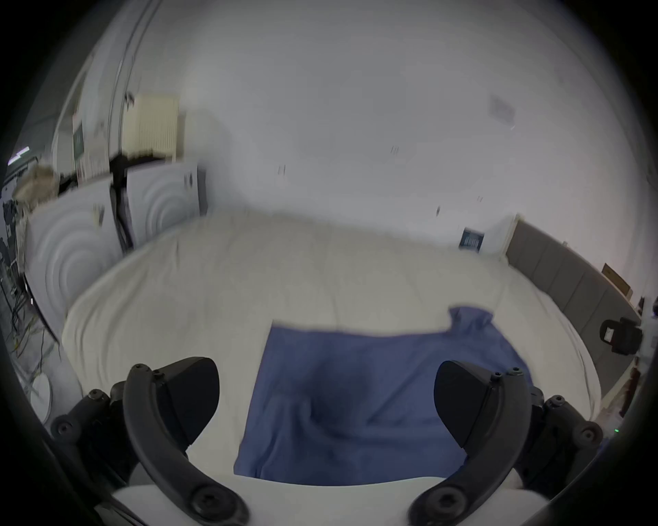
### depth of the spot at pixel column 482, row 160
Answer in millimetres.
about 841 millimeters

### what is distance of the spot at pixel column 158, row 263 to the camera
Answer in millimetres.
about 524 millimeters

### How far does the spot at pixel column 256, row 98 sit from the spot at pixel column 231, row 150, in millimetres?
about 393 millimeters

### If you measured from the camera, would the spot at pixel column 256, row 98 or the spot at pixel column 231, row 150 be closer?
the spot at pixel column 256, row 98

